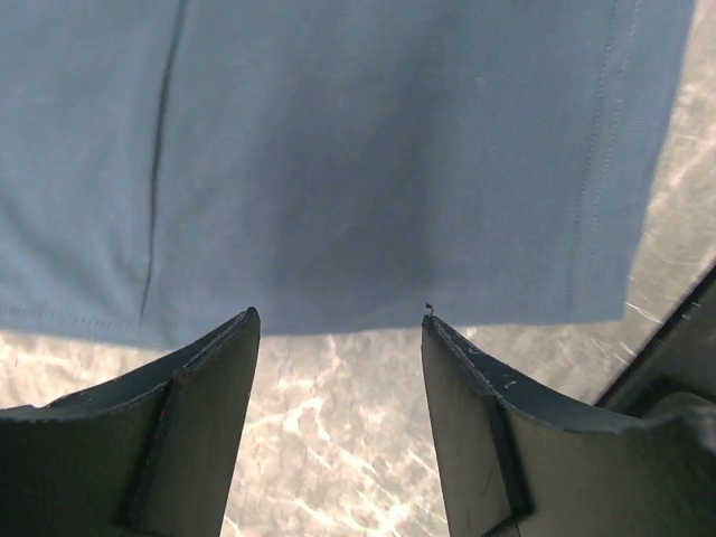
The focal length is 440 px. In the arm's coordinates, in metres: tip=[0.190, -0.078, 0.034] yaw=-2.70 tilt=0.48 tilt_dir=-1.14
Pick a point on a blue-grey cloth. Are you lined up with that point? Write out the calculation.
Blue-grey cloth: at (329, 165)
Where the gripper would land: (342, 288)
Gap right in the picture ≈ -0.005 m
Gap up in the picture ≈ 0.049 m
Picture right, in the arm's axes = (cos(yaw), sin(yaw)) = (cos(-2.70), sin(-2.70)) = (-0.904, -0.427)
Picture up, in the arm's axes = (-sin(yaw), cos(yaw)) = (0.427, -0.904)
Move = gap right × picture right + gap up × picture up = -0.005 × (-0.904, -0.427) + 0.049 × (0.427, -0.904) = (0.025, -0.042) m
Goal = tip + move = (0.190, -0.078) + (0.025, -0.042) = (0.215, -0.120) m
Distance to move = √(0.025² + (-0.042)²) = 0.049 m
Lined up (within 0.02 m)? 0.049 ≥ 0.02, so no
